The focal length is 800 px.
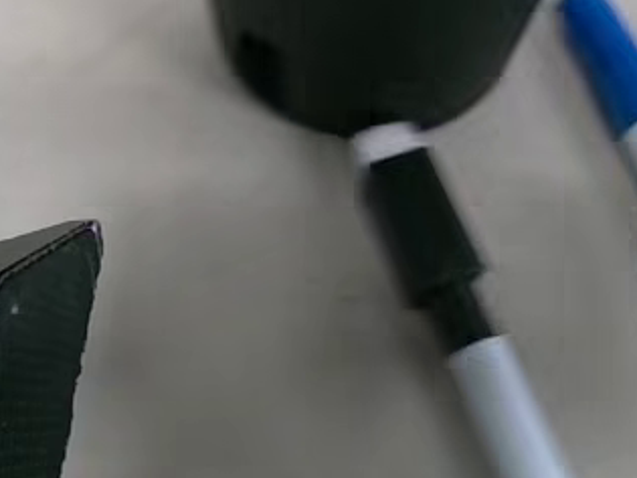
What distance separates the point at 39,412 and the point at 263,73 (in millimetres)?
73

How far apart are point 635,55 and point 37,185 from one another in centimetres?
10.5

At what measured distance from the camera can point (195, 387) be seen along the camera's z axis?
0.113 meters

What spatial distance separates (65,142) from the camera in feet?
0.437

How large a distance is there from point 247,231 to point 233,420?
3.0 centimetres

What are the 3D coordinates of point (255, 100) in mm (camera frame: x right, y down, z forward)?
(-11, -25, 139)

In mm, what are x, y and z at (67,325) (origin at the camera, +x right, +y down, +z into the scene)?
(-28, 9, 89)

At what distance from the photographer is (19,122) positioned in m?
0.135

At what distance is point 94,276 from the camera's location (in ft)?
0.325

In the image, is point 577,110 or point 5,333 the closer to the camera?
point 5,333

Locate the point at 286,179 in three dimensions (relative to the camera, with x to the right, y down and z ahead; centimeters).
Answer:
(-0.5, -1.0, 13.2)

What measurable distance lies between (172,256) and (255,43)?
1.46 inches

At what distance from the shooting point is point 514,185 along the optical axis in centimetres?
13.3

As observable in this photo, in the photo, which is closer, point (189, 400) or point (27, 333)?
point (27, 333)

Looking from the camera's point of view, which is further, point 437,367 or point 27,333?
point 437,367

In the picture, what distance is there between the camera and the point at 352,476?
4.37 inches

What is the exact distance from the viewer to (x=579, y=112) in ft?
0.463

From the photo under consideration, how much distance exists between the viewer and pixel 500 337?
0.118m

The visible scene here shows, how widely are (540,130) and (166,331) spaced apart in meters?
0.072

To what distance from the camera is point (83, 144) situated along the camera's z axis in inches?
5.25
